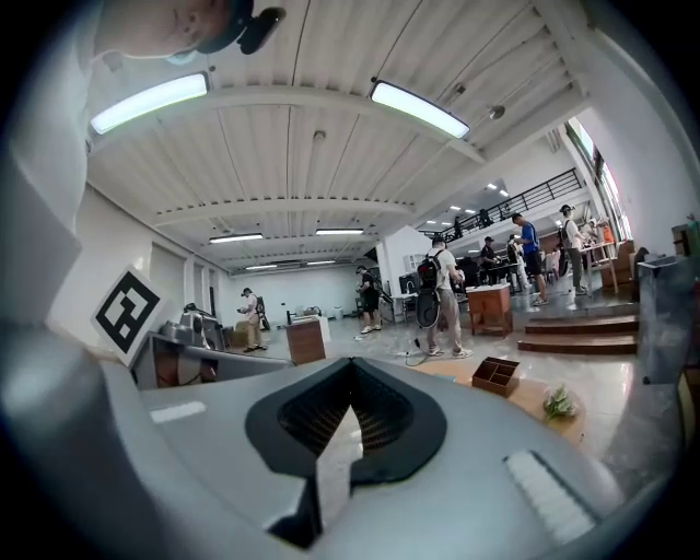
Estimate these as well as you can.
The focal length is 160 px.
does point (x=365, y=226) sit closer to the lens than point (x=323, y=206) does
no
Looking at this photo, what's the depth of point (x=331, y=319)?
516 cm
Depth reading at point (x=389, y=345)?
278 cm
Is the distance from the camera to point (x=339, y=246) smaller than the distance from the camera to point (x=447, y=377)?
no
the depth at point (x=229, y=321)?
435 cm
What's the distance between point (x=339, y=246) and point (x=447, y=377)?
469 cm
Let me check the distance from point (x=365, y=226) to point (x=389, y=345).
298 cm
